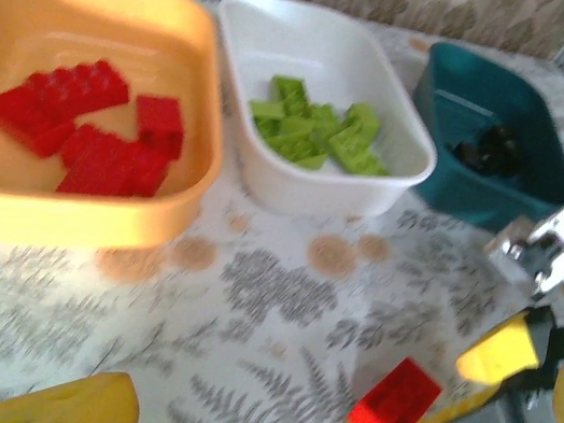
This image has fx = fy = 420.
**how much to move the arm left or right and up or down so it lines up with the red plastic brick seen at x=389, y=412
I need it in inches. Answer in a sentence.**
You'd go 1.1 in to the right and 5.0 in down.

**How far would my fingertips travel in a straight line to get to the white tray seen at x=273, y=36? I need it in inches. Answer in a sentence.**
I estimate 17.1 in.

**Given the gripper's current pointing direction, how far ahead of the fingertips is the red plastic brick seen at x=389, y=412? I need it in inches. Tell me briefly.**
Approximately 4.2 in.

